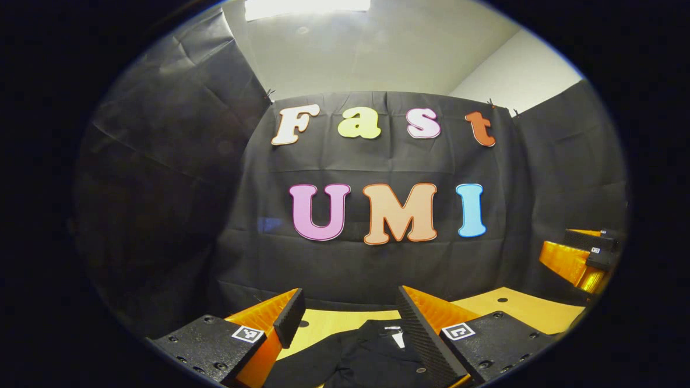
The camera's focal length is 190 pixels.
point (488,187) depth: 73.5 cm
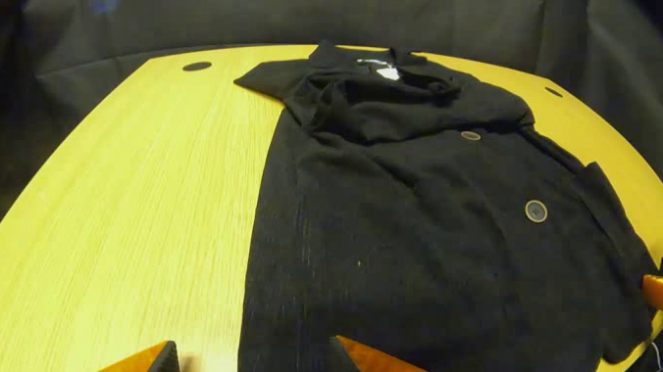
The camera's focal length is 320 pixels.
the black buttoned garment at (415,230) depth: 20.4 cm
